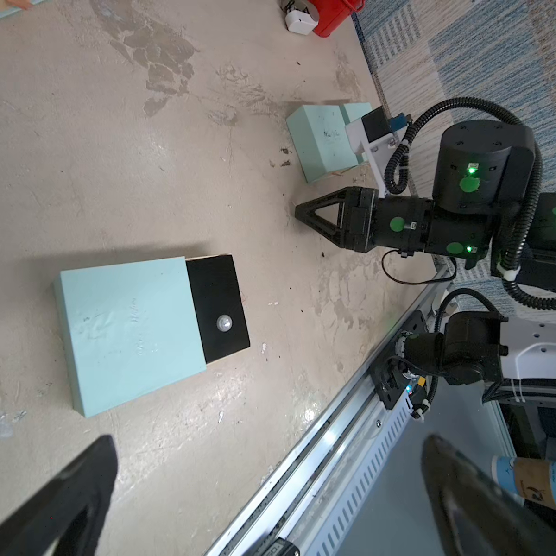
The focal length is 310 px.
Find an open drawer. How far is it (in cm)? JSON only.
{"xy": [214, 283], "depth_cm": 27.9}
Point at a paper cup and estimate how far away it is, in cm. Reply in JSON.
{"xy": [539, 484], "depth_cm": 58.0}
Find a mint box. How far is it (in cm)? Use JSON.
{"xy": [129, 331], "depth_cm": 22.1}
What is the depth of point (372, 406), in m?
0.440
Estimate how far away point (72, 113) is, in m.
0.253
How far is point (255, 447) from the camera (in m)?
0.310
